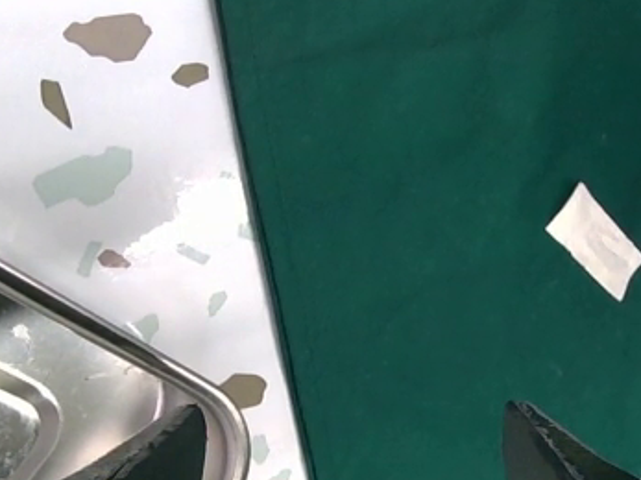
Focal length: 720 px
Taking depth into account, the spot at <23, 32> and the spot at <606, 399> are twenty-nine centimetres apart.
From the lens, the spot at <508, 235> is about twenty-seven centimetres away.
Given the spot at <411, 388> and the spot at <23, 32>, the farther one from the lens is the spot at <411, 388>.
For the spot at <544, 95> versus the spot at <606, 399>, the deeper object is the spot at <606, 399>.
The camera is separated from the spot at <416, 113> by twenty-four centimetres.
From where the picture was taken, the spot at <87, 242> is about twenty centimetres away.
